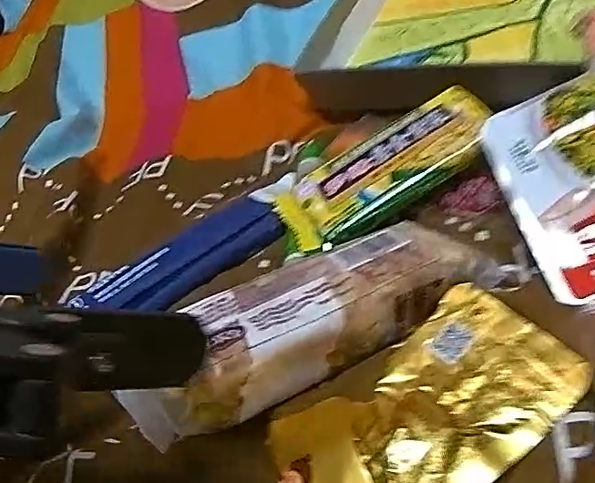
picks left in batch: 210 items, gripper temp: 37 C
- Say whether the gold packet at (436, 420) is located less than 10 cm from the camera that shot this. Yes or no?
- no
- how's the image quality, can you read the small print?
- Soft and a bit blurry, small print isn't legible.
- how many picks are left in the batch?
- 210 items
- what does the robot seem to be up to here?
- It seems to be picking up or sorting packaged items from a patterned cloth.
- Which is nearer to us in this shot, the surface at (28, 399) or the surface at (66, 88)?
- the surface at (28, 399)
- Please estimate how far the surface at (451, 321) lies from the surface at (66, 88). Roughly is fine.
- 43 cm
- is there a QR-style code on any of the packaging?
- Yes, there is one.
